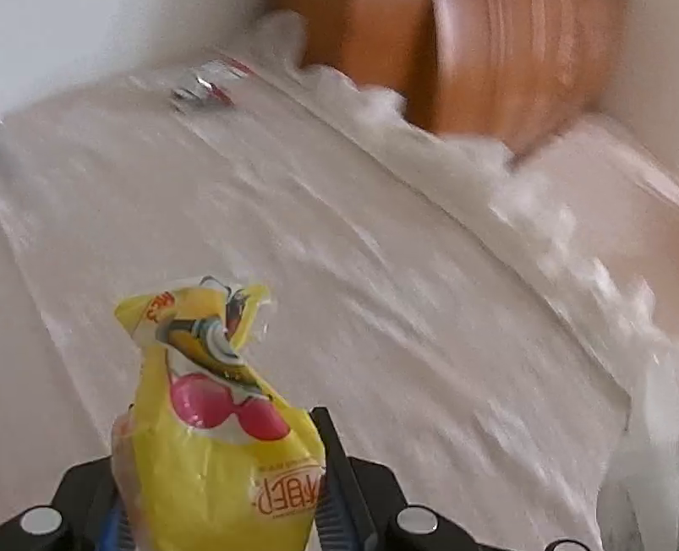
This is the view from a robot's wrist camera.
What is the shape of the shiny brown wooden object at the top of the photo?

It has a rounded, curved shape.

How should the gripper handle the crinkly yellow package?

It should hold the package firmly enough not to drop it, but gently enough not to crush or tear it.

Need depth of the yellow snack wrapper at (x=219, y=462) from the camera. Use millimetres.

77 millimetres

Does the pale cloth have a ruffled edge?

Yes, the pale cloth has a ruffled edge.

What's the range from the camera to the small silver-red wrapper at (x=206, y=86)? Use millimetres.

414 millimetres

